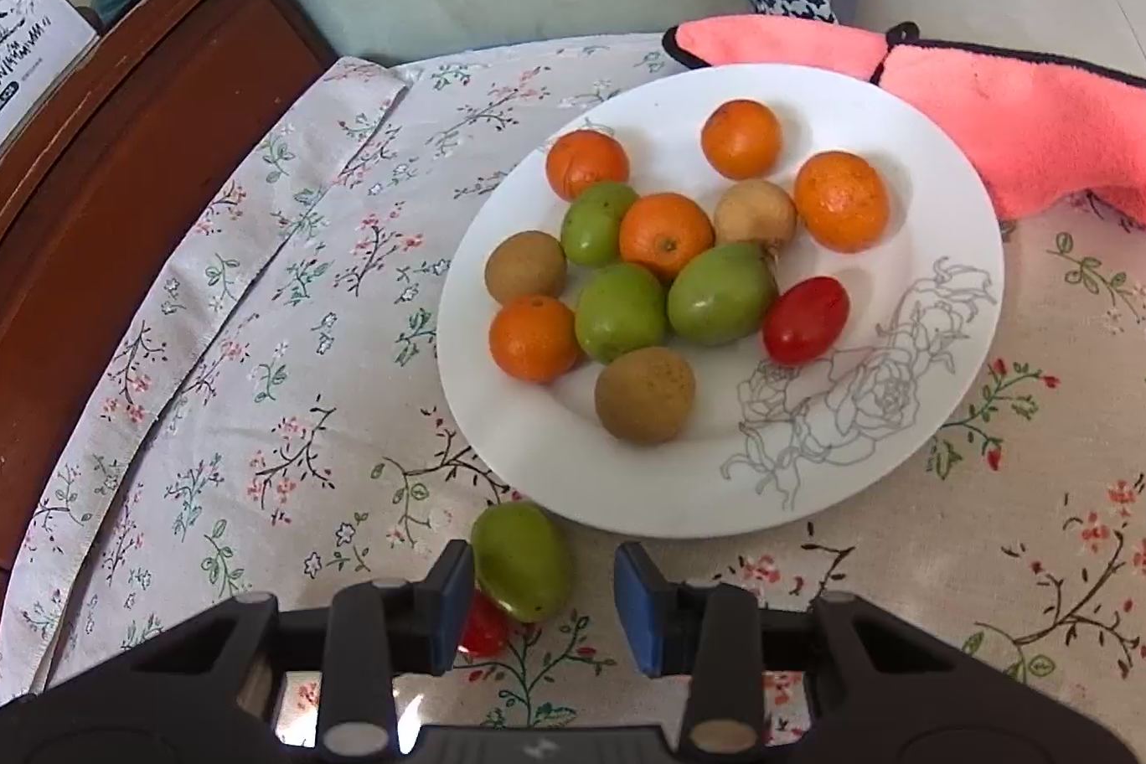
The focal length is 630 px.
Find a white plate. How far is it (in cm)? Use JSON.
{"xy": [514, 450], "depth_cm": 19.9}
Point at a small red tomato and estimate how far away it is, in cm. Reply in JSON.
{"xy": [482, 634], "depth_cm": 17.3}
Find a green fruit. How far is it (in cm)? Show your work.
Location: (523, 559)
Endpoints: (515, 502), (531, 622)
Span in pixels = √((531 − 515)² + (622 − 502)²) = 121 px
Actual span ≈ 3.5 cm
Depth = focal length × actual span ÷ span in pixels = 630 × 3.5 ÷ 121 = 18.2 cm
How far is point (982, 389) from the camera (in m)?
0.155
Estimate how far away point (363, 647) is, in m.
0.074
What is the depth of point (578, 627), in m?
0.174
